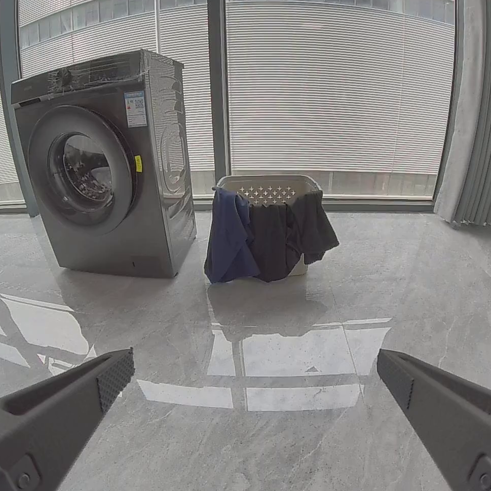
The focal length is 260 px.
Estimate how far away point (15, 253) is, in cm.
120.2
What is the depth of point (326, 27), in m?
1.242
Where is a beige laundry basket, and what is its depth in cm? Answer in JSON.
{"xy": [263, 189], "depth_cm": 112.6}
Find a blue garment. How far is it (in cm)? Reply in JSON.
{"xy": [229, 259], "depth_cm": 89.8}
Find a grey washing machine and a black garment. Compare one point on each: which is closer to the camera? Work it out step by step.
Grey washing machine: pixel (101, 124), depth ~ 72.2 cm
Black garment: pixel (296, 229), depth ~ 89.0 cm
Comparison: 72.2 < 89.0
Closer to the camera: grey washing machine
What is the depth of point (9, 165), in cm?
164.3
